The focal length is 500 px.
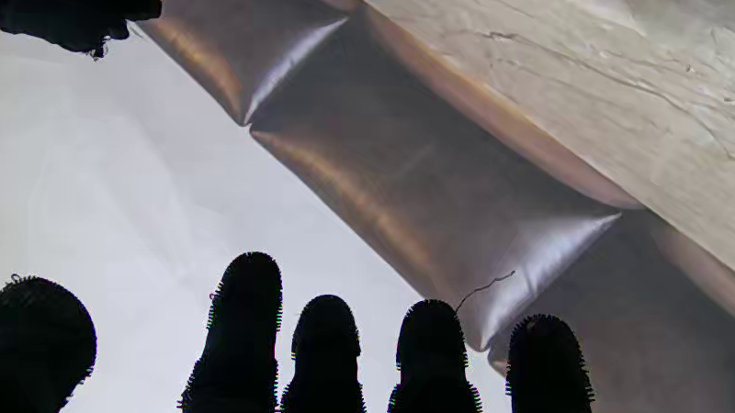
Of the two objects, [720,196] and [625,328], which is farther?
[625,328]

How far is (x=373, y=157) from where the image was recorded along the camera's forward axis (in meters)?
0.589

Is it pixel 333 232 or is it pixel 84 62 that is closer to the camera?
pixel 333 232

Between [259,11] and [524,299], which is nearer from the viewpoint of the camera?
[524,299]

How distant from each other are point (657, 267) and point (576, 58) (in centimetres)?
25.4

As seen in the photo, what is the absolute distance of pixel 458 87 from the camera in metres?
0.591

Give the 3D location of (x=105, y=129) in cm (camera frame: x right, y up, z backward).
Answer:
(-37.1, 10.8, -68.6)

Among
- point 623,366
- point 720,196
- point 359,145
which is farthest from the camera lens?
point 359,145

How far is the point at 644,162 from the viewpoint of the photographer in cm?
42.6

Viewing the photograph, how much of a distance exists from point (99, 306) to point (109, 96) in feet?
0.984

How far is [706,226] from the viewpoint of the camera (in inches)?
17.37

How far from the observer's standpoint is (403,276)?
1.777ft

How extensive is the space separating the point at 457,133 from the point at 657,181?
206 millimetres

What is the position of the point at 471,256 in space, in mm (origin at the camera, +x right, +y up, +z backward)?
(107, -53, -534)

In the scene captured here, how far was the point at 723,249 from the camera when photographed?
458mm

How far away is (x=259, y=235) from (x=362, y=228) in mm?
126

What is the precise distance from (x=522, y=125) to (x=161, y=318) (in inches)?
18.66

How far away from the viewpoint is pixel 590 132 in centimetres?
45.9

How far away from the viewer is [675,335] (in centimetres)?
48.2

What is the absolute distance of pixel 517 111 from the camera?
0.556m

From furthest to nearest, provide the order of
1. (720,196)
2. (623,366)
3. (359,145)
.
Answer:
(359,145) → (623,366) → (720,196)

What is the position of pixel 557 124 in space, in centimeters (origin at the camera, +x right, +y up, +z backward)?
(18.0, 7.8, -50.0)

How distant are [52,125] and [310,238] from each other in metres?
0.447
